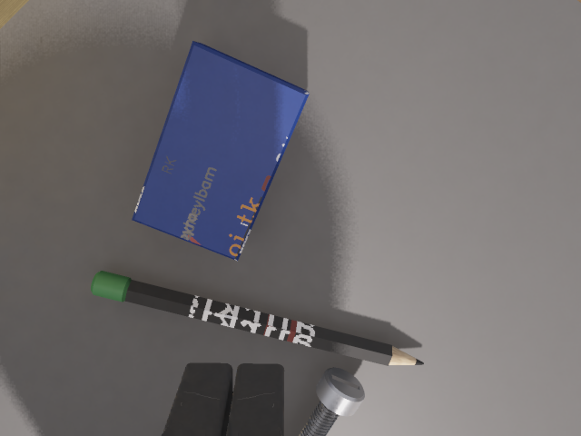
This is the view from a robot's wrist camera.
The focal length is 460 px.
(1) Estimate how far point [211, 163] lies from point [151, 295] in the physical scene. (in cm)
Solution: About 4.8 cm.
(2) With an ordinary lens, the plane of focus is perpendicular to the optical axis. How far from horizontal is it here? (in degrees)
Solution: About 18°.
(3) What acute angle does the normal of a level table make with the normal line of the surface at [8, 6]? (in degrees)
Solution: About 90°.
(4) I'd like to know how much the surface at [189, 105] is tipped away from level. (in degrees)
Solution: About 0°.
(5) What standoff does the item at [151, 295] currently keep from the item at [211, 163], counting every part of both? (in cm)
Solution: About 1.9 cm.
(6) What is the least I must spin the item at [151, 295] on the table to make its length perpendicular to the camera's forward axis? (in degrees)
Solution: About 16°.
